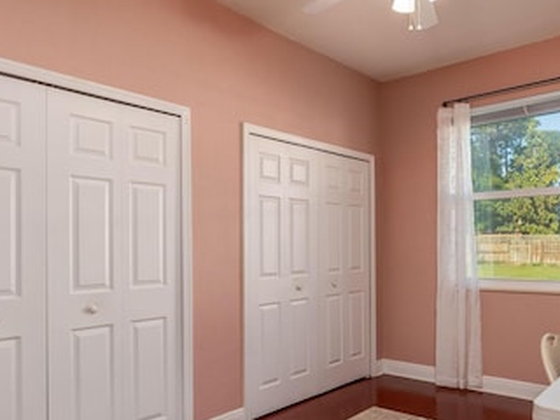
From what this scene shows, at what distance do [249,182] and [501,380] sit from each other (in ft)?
8.44

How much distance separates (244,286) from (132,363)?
0.90 metres

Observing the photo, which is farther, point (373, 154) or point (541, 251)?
point (373, 154)

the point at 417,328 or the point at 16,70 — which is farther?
the point at 417,328

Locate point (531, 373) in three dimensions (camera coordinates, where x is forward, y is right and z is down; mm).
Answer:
(3527, 1999, 1298)

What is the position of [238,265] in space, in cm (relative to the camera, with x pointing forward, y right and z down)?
(343, -27, 39)

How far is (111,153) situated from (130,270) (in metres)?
0.66

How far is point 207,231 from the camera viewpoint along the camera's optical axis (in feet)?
10.7

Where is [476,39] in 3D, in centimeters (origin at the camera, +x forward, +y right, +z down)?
(369, 154, -132)

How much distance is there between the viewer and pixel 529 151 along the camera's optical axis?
3773 millimetres

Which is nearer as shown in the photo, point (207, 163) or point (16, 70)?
point (16, 70)

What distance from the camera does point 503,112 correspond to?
12.9ft

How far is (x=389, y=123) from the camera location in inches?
184

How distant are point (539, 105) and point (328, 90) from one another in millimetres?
1745

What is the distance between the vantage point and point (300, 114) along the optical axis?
12.9ft

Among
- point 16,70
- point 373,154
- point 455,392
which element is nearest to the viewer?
point 16,70

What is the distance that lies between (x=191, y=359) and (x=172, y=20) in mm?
2087

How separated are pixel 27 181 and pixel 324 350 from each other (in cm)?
254

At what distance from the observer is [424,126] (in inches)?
173

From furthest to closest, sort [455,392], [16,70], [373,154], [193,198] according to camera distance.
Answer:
[373,154], [455,392], [193,198], [16,70]

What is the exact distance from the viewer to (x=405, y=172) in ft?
14.7

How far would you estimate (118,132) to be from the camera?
2.87 metres

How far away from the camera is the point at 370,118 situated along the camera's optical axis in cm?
463
